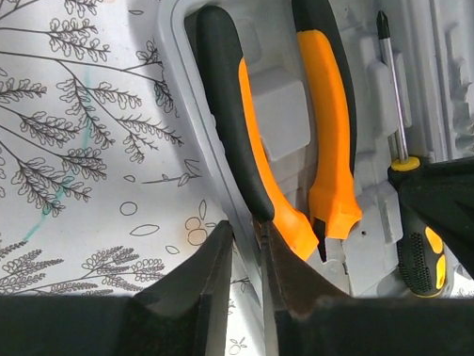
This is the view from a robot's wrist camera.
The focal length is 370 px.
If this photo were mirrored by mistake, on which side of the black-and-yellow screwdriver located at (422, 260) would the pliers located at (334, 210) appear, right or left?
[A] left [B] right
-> [B] right
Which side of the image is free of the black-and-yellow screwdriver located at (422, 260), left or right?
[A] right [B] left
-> [B] left
